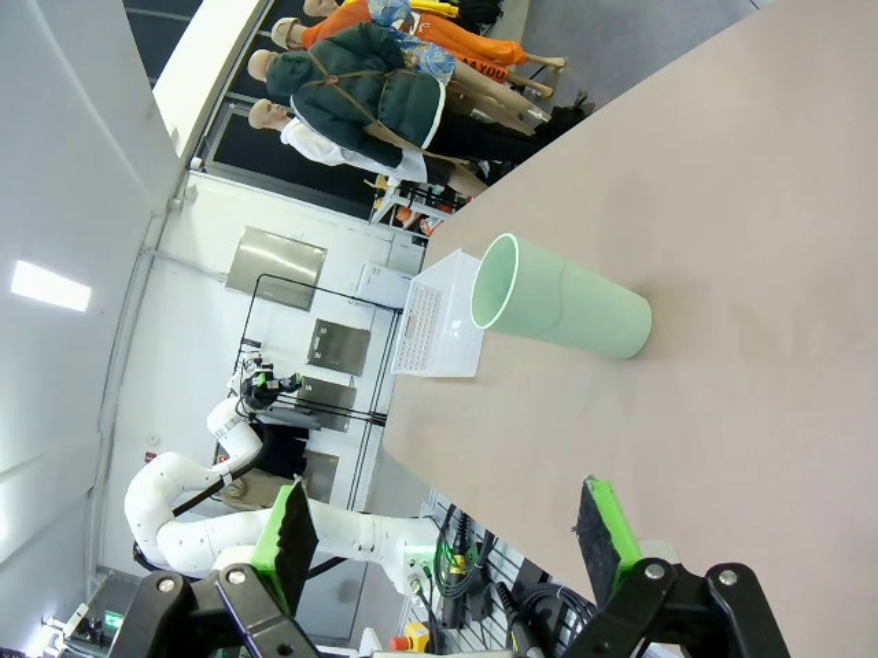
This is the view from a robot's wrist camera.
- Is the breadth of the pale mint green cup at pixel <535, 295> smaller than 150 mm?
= Yes
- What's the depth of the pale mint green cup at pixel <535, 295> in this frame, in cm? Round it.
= 39
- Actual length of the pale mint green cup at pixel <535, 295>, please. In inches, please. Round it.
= 7
